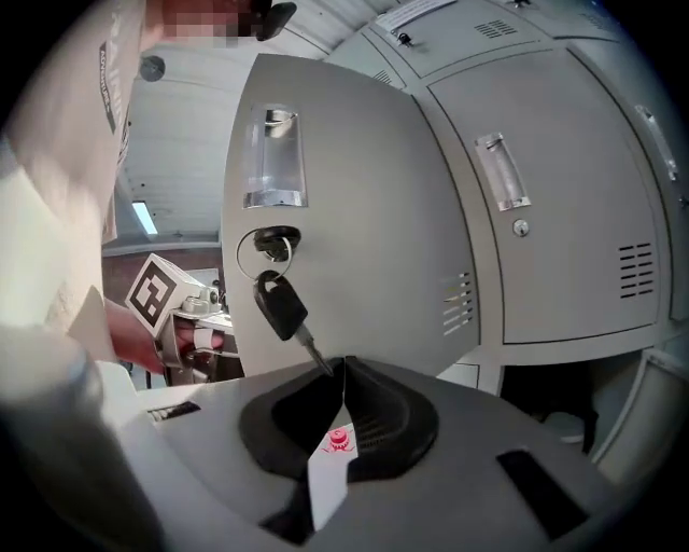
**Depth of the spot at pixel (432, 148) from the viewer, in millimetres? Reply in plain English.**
The spot at pixel (432, 148) appears at a camera distance of 174 mm.

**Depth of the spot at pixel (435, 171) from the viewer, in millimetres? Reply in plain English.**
The spot at pixel (435, 171) appears at a camera distance of 166 mm.

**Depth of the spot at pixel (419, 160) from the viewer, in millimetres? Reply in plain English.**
The spot at pixel (419, 160) appears at a camera distance of 157 mm.

